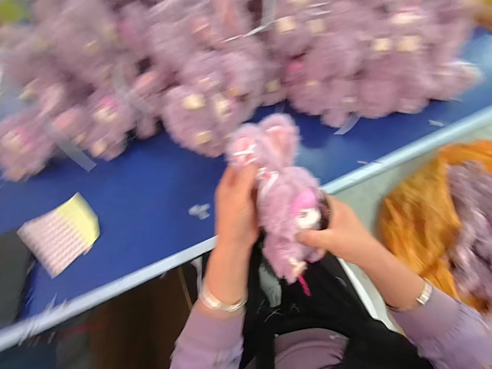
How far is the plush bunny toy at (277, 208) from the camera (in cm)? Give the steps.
Edges: (242, 125), (299, 277)
Real size ≈ 22.6 cm
Apparent size = √((299 − 242)² + (277 − 125)²) = 162 px
Focal length ≈ 210 px
Distance = focal length × real size ÷ apparent size = 210 × 22.6 ÷ 162 = 29.3 cm
